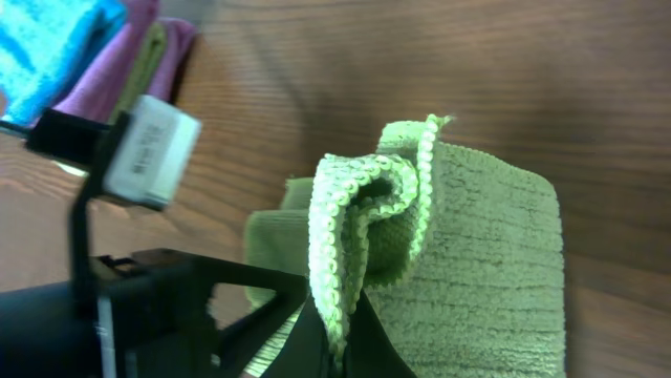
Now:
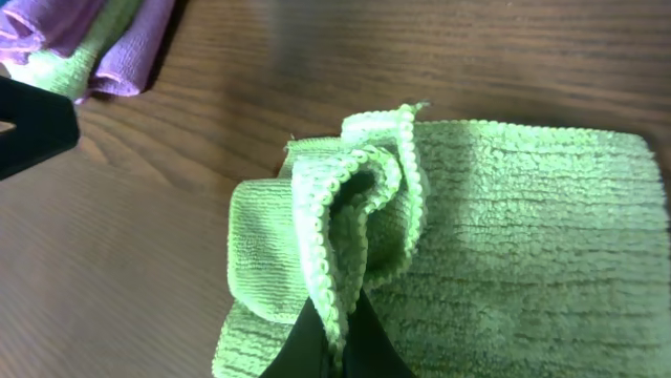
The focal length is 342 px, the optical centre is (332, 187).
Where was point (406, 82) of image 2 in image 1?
[345, 140]
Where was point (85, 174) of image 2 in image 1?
[111, 228]
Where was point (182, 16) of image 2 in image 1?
[178, 93]
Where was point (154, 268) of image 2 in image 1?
hidden
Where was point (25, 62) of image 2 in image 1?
hidden
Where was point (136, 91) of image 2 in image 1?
hidden
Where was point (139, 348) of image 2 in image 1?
hidden
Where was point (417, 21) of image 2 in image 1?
[351, 92]
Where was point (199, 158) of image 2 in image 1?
[199, 208]
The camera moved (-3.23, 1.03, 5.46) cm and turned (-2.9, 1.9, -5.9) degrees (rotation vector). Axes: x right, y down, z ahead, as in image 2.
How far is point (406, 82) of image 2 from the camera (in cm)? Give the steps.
In image 1: (345, 140)
Lens distortion: small
With the camera's turn undone = (345, 140) rotated by (2.9, -1.9, 5.9) degrees = (339, 123)
Parallax in x = 339 - 406 = -67 px
Pixels from centre = 339 - 332 = 7 px
Depth = (focal length * move right - pixels from centre * move ahead) / parallax = (342 * (-3.23) - 7 * 5.46) / (-67) = (-1104.66 - 38.22) / (-67) = -1142.88 / (-67) = 17.1 cm
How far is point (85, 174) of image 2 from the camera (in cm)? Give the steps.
In image 1: (111, 228)
Lens distortion: small
With the camera's turn undone = (111, 228) rotated by (2.9, -1.9, 5.9) degrees = (93, 187)
Parallax in y = 187 - 174 = 13 px
Pixels from centre = 187 - 187 = 0 px
Depth = (focal length * move down - pixels from centre * move ahead) / parallax = (342 * 1.03 - 0 * 5.46) / 13 = (352.26 - 0) / 13 = 352.26 / 13 = 27.1 cm
